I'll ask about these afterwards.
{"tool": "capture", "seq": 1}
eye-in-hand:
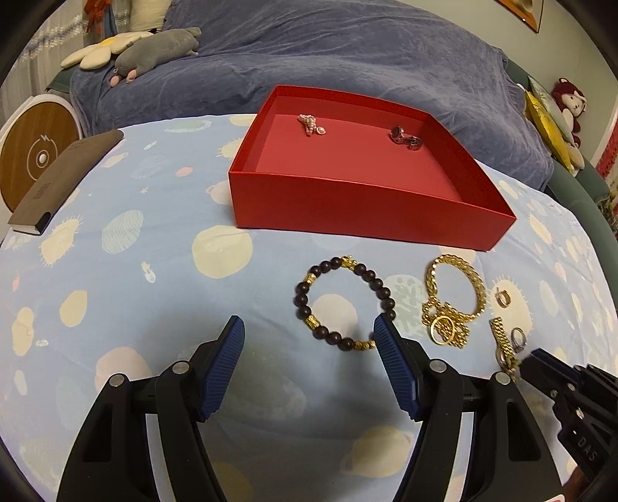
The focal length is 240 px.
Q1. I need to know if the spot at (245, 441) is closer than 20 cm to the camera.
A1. yep

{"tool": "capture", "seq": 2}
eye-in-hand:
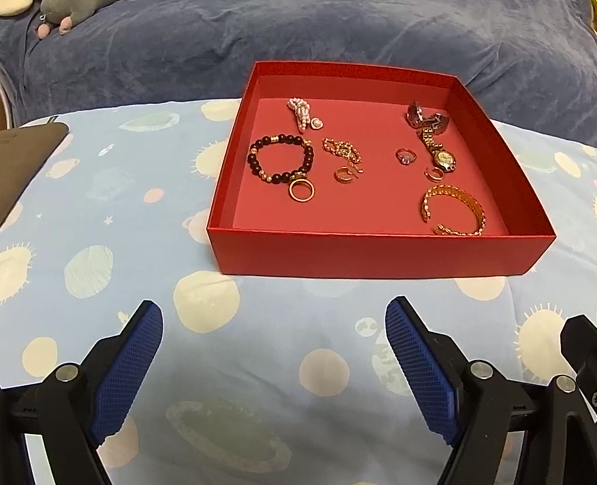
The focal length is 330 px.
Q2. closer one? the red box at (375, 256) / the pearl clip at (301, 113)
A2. the red box

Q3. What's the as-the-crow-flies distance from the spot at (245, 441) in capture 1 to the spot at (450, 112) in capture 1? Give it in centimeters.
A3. 96.0 cm

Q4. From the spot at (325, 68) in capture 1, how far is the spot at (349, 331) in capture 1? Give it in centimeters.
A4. 78.9 cm

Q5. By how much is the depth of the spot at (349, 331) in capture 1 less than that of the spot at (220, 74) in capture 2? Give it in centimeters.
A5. 57.1 cm

